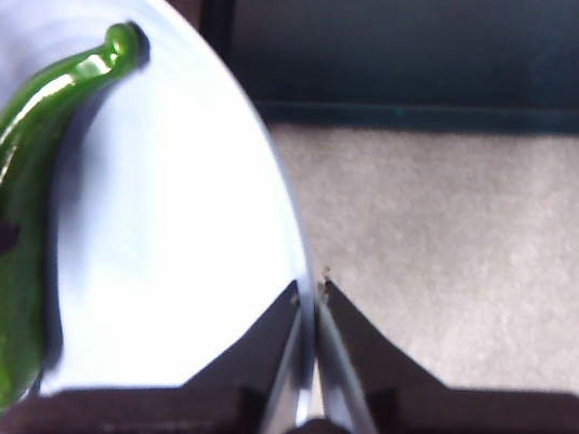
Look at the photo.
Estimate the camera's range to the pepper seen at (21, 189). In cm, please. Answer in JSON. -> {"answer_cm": 18.2}
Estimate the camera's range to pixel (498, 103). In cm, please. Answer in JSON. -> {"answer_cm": 22.1}
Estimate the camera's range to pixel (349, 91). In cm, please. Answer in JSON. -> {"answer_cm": 25.5}
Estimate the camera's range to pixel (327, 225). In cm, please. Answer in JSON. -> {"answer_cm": 26.6}
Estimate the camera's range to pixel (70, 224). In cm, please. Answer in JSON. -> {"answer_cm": 19.2}
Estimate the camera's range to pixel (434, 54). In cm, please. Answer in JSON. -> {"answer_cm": 23.4}
